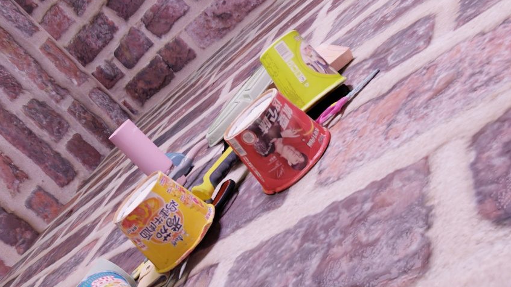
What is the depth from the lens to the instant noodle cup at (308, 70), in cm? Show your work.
Opposite edges: (270, 45), (324, 96)
True span across the view ≈ 12.6 cm
Span in pixels = sqrt((324 - 270)^2 + (96 - 45)^2) = 74 px
Focal length ≈ 550 px
Distance = focal length * true span / span in pixels = 550 * 12.6 / 74 = 93.6 cm
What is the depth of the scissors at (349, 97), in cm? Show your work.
Opposite edges: (318, 123), (378, 69)
True span across the view ≈ 12.9 cm
Span in pixels = sqrt((378 - 318)^2 + (123 - 69)^2) = 81 px
Distance = focal length * true span / span in pixels = 550 * 12.9 / 81 = 87.6 cm
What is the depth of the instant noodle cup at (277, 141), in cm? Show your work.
Opposite edges: (263, 191), (326, 128)
True span across the view ≈ 13.6 cm
Span in pixels = sqrt((326 - 263)^2 + (191 - 128)^2) = 89 px
Distance = focal length * true span / span in pixels = 550 * 13.6 / 89 = 84.0 cm
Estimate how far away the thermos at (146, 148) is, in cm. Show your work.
Opposite edges: (118, 127), (167, 174)
True span across the view ≈ 15.7 cm
Span in pixels = sqrt((167 - 118)^2 + (174 - 127)^2) = 68 px
Distance = focal length * true span / span in pixels = 550 * 15.7 / 68 = 127.0 cm
